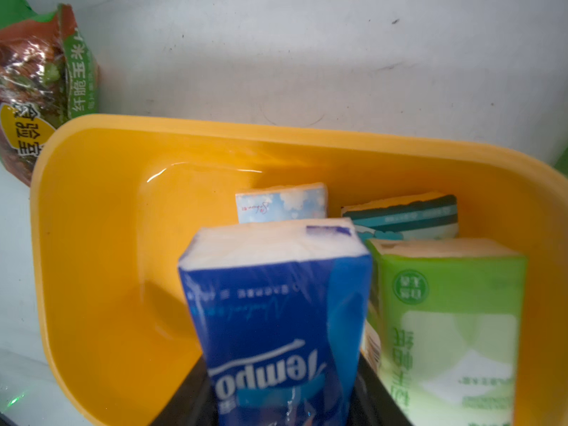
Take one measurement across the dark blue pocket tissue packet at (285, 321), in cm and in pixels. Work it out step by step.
Physical span: about 4.1 cm
Edges: (192, 321), (364, 321)
Apparent span = 364 - 192 = 172 px
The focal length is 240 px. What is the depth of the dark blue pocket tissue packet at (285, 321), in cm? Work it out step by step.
Depth = focal length * physical span / apparent span = 240 * 4.1 / 172 = 5.7 cm
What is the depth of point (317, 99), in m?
0.143
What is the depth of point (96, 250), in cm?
15.8
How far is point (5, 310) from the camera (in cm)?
23.9
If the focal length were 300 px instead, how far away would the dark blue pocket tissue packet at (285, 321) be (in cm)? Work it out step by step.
Depth = focal length * physical span / apparent span = 300 * 4.1 / 172 = 7.2 cm
